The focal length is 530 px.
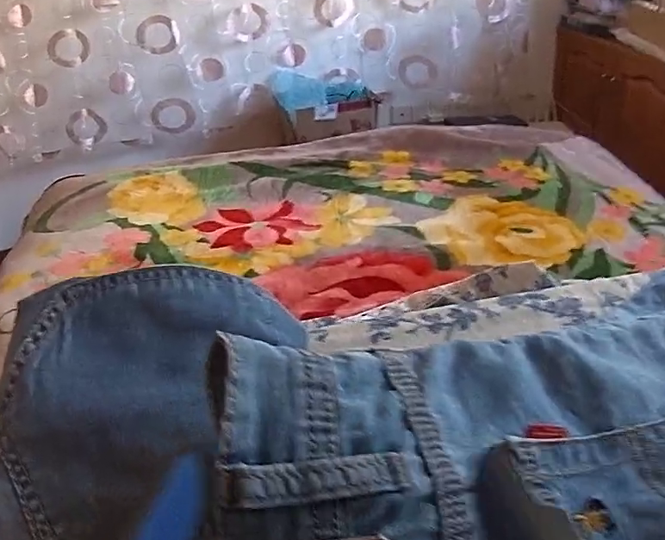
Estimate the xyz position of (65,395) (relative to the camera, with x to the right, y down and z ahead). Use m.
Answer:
(-0.117, 0.052, 0.207)

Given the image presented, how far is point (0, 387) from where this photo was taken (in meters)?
0.217

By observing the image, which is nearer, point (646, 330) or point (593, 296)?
point (646, 330)

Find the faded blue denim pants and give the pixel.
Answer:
(520, 440)

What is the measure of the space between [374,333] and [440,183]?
91.8cm

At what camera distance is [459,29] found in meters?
1.902

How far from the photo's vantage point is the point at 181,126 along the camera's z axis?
189.8 cm

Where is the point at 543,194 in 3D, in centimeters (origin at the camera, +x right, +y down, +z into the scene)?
(48.3, -18.3, 115.3)

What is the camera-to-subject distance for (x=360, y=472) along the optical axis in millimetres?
155

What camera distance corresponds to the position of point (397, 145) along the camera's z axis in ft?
4.409

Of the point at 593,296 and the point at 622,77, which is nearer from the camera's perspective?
the point at 593,296

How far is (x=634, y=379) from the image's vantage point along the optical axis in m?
0.228

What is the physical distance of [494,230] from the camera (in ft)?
3.342

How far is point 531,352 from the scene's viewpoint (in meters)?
0.230

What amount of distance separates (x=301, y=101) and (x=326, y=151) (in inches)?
24.99

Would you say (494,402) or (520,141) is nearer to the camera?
(494,402)

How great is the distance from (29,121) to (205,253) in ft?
4.327

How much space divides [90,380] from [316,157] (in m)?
1.110
